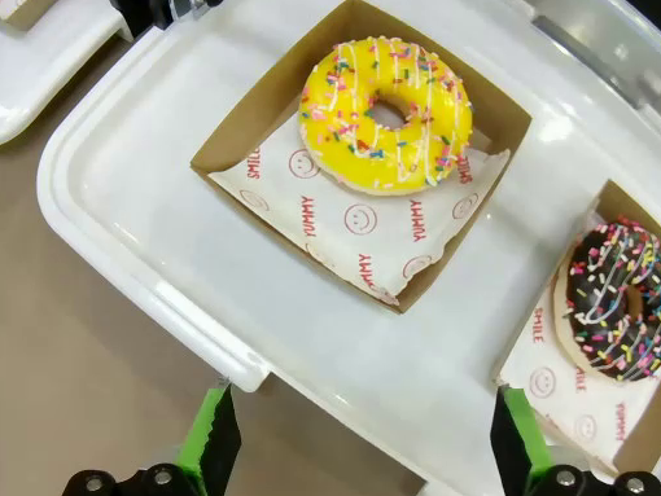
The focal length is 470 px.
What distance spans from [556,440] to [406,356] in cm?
11.0

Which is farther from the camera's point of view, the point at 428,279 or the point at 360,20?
the point at 360,20

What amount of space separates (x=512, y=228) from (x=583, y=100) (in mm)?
119

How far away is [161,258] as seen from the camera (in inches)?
9.59

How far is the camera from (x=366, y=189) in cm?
24.4

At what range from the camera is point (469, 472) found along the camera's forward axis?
0.238m

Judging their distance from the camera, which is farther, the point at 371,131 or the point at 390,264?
the point at 390,264

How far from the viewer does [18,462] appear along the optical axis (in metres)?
0.223

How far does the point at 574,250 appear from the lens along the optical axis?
0.240 m

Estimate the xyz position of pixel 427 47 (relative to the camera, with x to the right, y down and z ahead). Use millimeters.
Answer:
(56, -119, 259)

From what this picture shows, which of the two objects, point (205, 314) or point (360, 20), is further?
point (360, 20)

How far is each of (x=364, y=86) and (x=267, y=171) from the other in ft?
0.232

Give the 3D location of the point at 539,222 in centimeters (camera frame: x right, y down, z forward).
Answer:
(12.7, -1.6, 26.9)

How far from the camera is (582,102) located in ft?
0.952

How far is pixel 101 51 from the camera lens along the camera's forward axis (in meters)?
0.272

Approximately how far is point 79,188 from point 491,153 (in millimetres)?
236

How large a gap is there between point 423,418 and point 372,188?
0.126 metres

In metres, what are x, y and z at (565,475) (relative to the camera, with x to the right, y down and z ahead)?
(0.051, 0.050, 0.086)

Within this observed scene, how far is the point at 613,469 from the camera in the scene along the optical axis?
0.784ft

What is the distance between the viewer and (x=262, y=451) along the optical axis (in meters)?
0.239

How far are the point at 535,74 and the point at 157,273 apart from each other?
0.270 m
